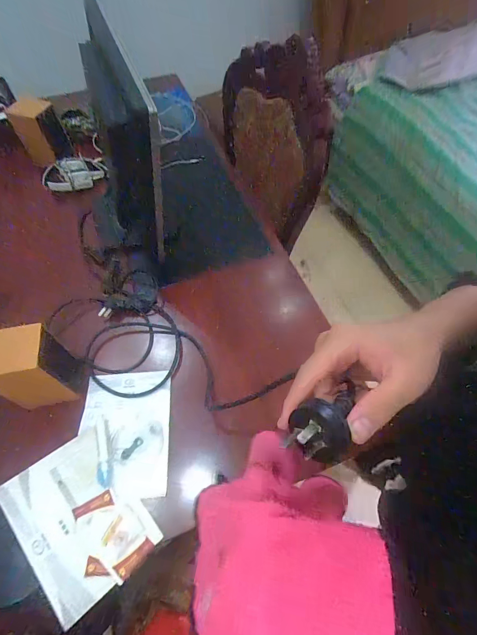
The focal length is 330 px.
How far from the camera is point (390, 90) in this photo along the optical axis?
1186 millimetres

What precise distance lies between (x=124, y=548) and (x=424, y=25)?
1892 mm

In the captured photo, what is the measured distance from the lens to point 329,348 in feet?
0.903

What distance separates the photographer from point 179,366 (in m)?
0.632

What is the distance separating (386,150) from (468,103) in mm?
348

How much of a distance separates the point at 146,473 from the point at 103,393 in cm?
16.2

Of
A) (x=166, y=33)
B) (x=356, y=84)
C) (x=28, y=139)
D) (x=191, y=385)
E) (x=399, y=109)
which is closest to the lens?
(x=166, y=33)

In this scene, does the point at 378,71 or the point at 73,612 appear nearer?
the point at 73,612

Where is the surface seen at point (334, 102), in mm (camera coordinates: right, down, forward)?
(369, -824, 1284)

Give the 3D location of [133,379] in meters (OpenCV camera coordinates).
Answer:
(-0.195, 0.116, 0.622)

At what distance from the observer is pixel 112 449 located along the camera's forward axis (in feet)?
1.810

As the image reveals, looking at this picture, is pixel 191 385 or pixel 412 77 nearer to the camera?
pixel 191 385

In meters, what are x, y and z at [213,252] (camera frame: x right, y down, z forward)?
(-0.053, -0.138, 0.706)

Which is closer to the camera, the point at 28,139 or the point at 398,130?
the point at 28,139

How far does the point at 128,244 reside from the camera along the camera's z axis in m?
0.722

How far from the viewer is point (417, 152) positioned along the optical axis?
3.753 ft

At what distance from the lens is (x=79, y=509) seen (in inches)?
19.85

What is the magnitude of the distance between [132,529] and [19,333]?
13.21 inches

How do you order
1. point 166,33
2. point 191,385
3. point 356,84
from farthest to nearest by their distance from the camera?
1. point 356,84
2. point 191,385
3. point 166,33

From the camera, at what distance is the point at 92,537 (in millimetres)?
485

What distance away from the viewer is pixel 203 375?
624 mm

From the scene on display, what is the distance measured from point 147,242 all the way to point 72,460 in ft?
1.413

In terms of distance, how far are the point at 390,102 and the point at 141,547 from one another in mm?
1439
